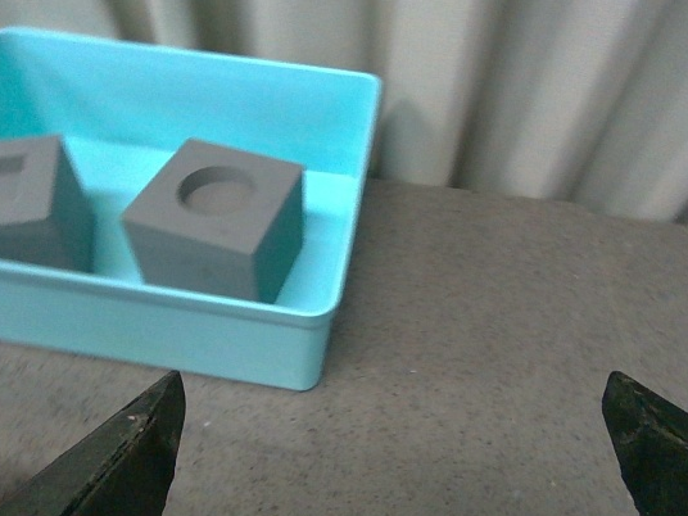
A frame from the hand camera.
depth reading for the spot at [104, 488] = 7.0cm
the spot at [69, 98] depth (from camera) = 45.5cm
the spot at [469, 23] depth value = 37.1cm
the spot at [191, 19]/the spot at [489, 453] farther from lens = the spot at [191, 19]
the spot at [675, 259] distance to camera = 43.0cm
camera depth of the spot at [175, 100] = 44.3cm
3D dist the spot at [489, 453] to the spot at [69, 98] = 44.9cm
